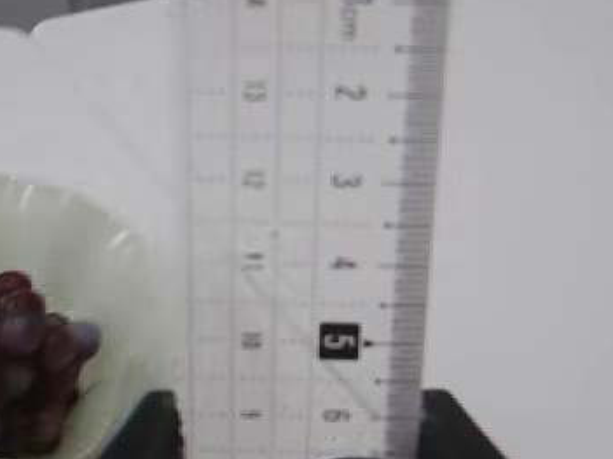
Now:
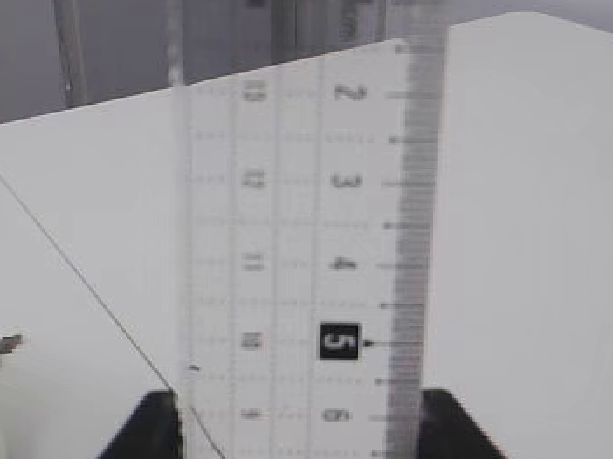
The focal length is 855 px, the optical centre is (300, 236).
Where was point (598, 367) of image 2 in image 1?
[563, 264]
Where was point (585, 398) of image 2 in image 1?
[553, 287]
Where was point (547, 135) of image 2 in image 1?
[525, 58]
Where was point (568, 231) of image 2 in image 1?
[542, 150]
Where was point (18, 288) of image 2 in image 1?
[109, 182]
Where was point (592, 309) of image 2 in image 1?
[559, 218]
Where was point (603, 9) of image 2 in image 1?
out of view
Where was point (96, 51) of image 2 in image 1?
out of view
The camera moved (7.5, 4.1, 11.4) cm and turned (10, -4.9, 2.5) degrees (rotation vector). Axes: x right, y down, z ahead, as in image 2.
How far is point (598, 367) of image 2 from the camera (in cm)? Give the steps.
Match in image 1: (563, 264)
Lens distortion: small
Without the rotation = (563, 264) rotated by (-10, 4.9, -2.5) degrees = (656, 405)
Disparity in x = 656 − 598 = 58 px
Pixels from centre = 656 − 300 = 356 px
Depth = (focal length × move right − pixels from centre × move ahead) / disparity = (855 × 7.5 − 356 × 11.4) / 58 = (6412.5 − 4058.4) / 58 = 2354.1 / 58 = 40.6 cm
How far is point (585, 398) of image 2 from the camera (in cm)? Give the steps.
Match in image 1: (553, 287)
Lens distortion: small
Without the rotation = (553, 287) rotated by (-10, 4.9, -2.5) degrees = (648, 430)
Disparity in x = 648 − 585 = 63 px
Pixels from centre = 648 − 300 = 348 px
Depth = (focal length × move right − pixels from centre × move ahead) / disparity = (855 × 7.5 − 348 × 11.4) / 63 = (6412.5 − 3967.2) / 63 = 2445.3 / 63 = 38.8 cm
